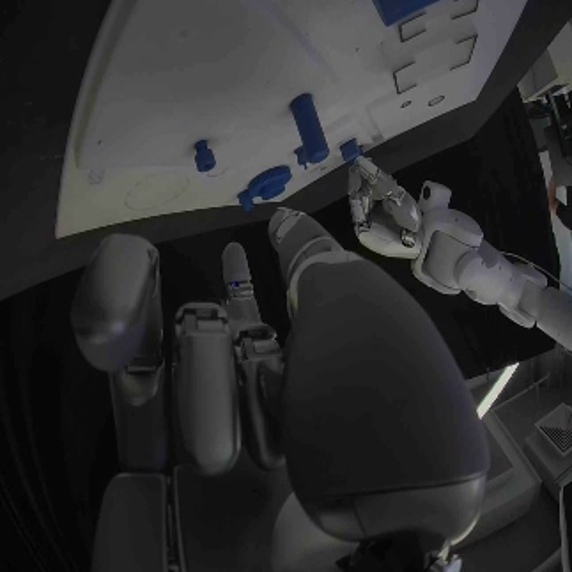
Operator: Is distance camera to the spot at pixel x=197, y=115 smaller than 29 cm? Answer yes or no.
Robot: Yes
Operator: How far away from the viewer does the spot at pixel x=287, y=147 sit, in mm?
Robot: 249 mm
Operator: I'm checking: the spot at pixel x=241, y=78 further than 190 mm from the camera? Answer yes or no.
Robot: No
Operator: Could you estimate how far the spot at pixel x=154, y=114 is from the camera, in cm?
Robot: 9.8 cm
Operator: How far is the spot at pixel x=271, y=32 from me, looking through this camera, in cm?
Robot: 8.4 cm
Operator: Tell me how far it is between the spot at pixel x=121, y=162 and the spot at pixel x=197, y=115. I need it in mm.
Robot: 50 mm
